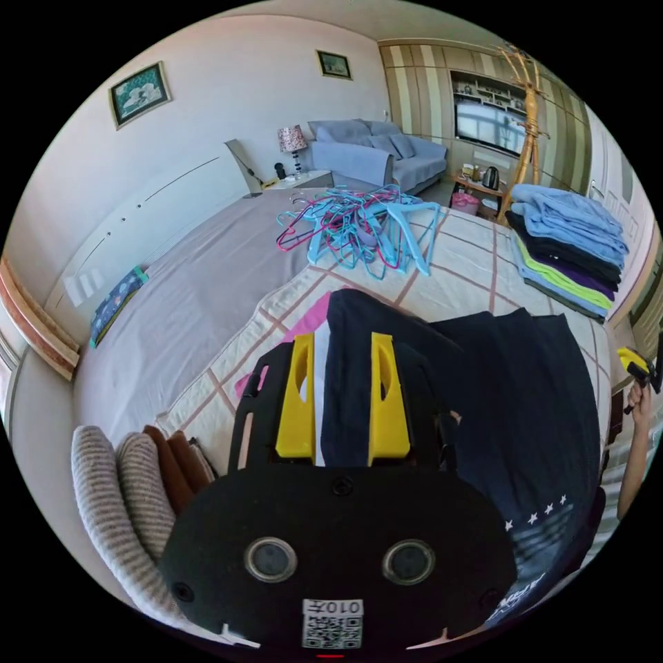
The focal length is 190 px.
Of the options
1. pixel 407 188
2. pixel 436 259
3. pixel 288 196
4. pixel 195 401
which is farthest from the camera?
pixel 407 188

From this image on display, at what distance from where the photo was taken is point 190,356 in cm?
37.2

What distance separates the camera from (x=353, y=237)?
0.452 metres

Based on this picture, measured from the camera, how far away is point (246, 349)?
35.2 cm

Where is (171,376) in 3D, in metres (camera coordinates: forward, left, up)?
(0.352, 0.376, -0.090)

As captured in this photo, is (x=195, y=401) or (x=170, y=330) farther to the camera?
(x=170, y=330)

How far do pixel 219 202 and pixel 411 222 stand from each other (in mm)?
1605

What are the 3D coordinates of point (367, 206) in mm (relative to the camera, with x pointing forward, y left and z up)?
(470, -94, 373)

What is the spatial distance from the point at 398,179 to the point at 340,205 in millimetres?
1424

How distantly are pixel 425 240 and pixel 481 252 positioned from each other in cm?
15.9

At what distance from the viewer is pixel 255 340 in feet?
1.180

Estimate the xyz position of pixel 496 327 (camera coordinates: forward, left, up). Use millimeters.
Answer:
(268, -285, 18)

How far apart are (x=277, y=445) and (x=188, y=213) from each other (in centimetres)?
184.0

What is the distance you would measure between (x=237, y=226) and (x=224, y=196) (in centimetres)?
95.5

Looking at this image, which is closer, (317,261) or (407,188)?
(317,261)

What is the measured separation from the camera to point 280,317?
1.241ft

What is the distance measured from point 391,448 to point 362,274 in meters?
0.395

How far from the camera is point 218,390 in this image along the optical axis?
0.313 meters

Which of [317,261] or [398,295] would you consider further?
[317,261]

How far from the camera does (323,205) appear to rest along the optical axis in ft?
1.640

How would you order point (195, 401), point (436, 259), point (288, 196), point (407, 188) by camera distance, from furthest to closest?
point (407, 188) → point (288, 196) → point (436, 259) → point (195, 401)

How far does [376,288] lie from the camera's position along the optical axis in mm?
383

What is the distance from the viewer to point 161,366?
374mm
